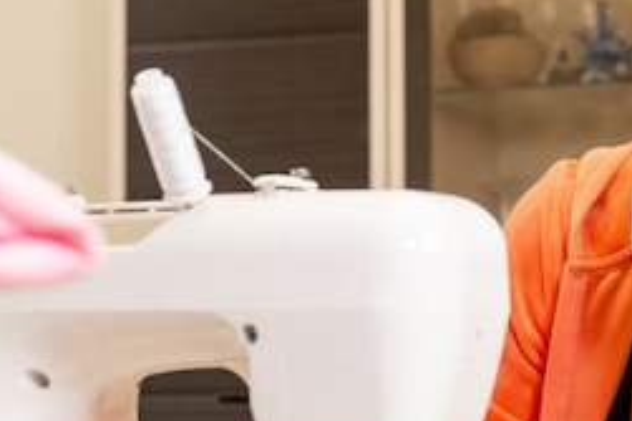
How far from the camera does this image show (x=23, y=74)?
9.56 feet

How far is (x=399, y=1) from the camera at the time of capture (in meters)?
2.42

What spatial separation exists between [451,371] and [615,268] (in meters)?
0.46

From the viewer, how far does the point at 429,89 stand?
2445 millimetres

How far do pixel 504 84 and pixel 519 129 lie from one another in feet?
0.25

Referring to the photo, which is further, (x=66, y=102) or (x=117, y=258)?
(x=66, y=102)

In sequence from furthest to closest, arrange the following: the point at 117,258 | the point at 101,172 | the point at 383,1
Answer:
the point at 101,172 → the point at 383,1 → the point at 117,258

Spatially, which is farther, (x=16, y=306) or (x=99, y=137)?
(x=99, y=137)

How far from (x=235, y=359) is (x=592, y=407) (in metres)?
0.45

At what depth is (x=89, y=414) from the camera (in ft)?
3.24

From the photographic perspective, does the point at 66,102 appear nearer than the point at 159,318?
No

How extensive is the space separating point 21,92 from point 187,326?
81.7 inches

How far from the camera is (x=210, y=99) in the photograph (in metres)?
2.52

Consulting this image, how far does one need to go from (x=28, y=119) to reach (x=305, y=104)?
2.21 ft

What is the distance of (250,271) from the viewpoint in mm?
861

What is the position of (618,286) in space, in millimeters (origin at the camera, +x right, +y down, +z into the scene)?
(247, 62, 1282)

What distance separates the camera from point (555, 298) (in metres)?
1.31

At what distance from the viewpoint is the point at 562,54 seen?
2502mm

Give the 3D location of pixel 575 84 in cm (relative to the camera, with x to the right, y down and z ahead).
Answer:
(41, -20, 248)

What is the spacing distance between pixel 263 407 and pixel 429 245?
131 millimetres

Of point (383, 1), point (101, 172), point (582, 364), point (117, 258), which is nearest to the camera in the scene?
point (117, 258)

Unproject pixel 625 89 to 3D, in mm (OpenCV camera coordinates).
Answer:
(482, -189, 2449)

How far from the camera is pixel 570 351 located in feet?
4.17
